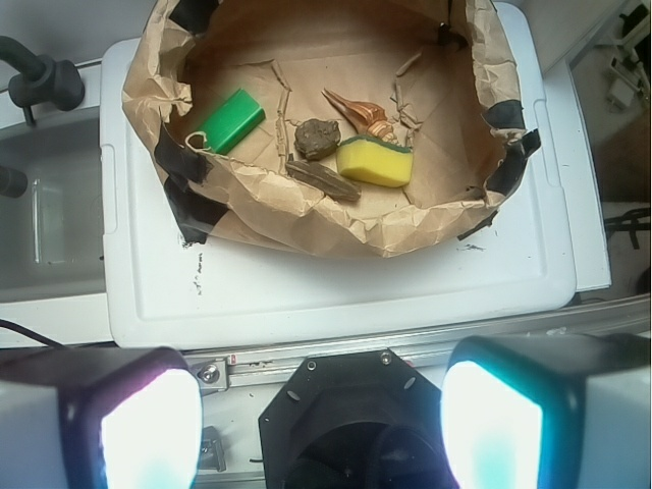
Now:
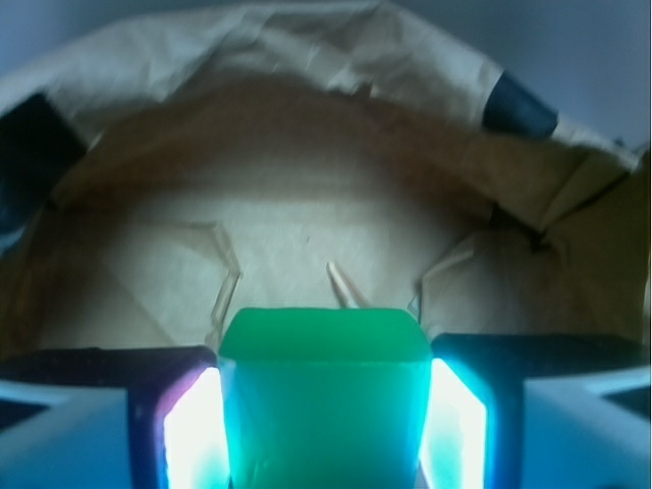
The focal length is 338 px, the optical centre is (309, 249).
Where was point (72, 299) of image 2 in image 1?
[202, 112]
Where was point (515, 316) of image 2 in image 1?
[458, 96]
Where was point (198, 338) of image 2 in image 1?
[272, 122]
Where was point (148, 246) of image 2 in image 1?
[237, 80]
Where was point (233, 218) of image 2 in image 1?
[282, 59]
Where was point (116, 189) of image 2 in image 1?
[216, 51]
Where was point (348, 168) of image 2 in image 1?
[345, 20]
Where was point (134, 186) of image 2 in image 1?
[226, 48]
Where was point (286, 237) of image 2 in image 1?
[314, 67]
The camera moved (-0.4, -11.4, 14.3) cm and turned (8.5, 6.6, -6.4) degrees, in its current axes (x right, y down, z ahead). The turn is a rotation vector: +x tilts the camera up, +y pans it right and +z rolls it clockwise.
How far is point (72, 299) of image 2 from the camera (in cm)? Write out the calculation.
Match in image 1: (202, 112)
Lens distortion: too large to triangulate
Depth: about 15.6 cm
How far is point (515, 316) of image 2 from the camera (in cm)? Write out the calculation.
Match in image 1: (458, 96)
Lens distortion: too large to triangulate
Depth: about 18.0 cm
